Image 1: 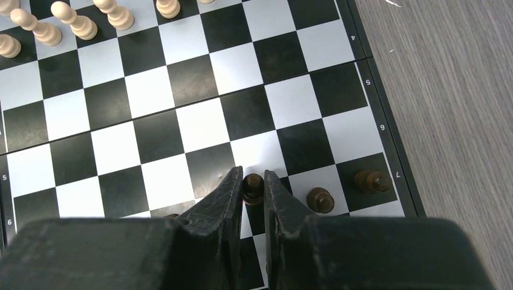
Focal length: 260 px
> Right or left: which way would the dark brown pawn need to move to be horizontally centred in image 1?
left
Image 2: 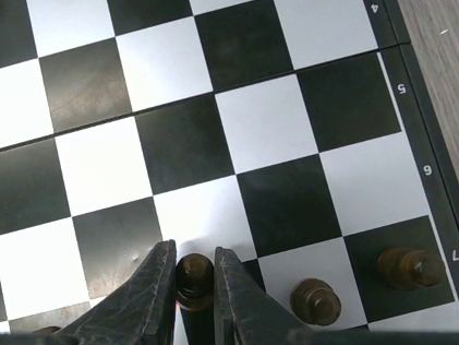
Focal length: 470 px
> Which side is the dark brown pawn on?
right
